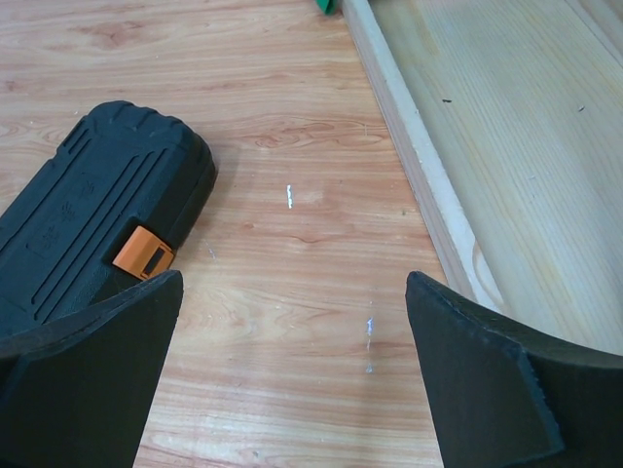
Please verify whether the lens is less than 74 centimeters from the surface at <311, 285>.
Yes.
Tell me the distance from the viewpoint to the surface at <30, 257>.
30.6 centimeters.
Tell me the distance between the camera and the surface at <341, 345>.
29.7 centimeters.
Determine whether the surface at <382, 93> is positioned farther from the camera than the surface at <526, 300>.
Yes.
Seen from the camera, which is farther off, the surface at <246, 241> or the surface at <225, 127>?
The surface at <225, 127>.
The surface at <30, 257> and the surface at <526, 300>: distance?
39.3 centimeters.
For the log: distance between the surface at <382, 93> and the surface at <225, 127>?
17.3 centimeters.
